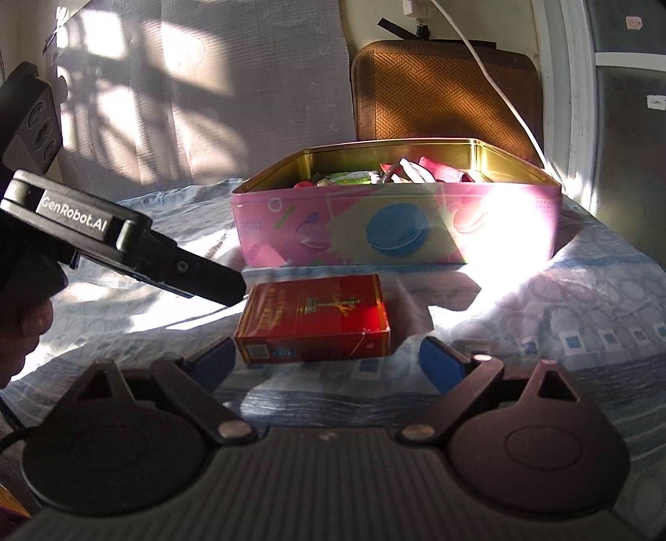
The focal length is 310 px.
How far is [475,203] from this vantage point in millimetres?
219

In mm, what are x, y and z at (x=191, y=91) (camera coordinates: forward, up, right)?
(499, 341, -261)

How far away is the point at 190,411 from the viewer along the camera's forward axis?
6.2cm

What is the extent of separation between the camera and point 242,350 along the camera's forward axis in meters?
0.174

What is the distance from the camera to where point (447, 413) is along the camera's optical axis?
6.1 centimetres

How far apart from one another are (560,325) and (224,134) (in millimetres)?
597

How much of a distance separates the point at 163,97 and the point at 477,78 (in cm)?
60.0

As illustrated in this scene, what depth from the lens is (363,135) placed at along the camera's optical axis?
514 mm

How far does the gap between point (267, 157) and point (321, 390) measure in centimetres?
50.0

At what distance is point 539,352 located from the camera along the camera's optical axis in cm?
14.6

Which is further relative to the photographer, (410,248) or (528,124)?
(528,124)

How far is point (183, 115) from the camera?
52.5cm

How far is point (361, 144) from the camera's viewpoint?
1.634 feet

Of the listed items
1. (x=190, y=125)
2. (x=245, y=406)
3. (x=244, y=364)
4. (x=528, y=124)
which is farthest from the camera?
(x=190, y=125)

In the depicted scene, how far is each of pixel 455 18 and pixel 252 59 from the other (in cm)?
38.2

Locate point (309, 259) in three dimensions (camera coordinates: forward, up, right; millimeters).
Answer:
(272, 5, -14)

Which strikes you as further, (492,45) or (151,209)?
(151,209)

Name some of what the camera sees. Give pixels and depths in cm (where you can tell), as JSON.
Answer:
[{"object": "open pink tin", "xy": [396, 233], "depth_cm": 24.5}, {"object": "red box", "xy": [312, 327], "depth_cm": 17.2}, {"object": "white cable", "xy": [493, 85]}, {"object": "brown woven cushion", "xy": [446, 92], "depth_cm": 44.5}, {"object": "grey mesh panel", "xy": [187, 83]}]
